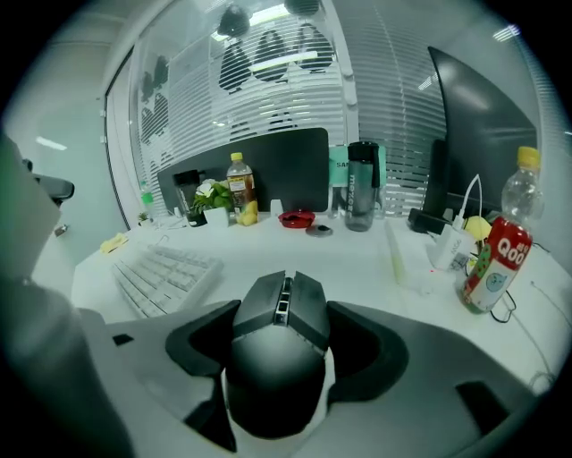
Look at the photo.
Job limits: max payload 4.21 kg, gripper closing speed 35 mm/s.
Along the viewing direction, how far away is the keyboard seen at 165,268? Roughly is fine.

about 18 centimetres

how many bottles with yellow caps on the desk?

Two.

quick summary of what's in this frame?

A fisheye view of a white office desk with a keyboard, drink bottles, a plant and dark monitors, with a gripper in the foreground and window blinds behind.

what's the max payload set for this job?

The max payload is 4.21 kg.

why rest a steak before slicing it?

Resting helps the meat hold on to its juices when you cut it.

